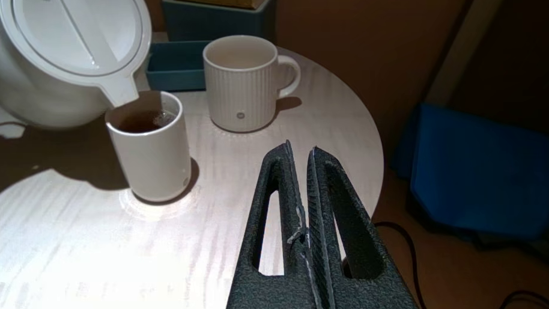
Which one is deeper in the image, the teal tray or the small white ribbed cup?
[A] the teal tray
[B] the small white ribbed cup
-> [A] the teal tray
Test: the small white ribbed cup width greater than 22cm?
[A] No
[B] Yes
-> [A] No
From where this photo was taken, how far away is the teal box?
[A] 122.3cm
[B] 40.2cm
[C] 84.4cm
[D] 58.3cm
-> [D] 58.3cm
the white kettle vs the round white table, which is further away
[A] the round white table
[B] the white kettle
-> [A] the round white table
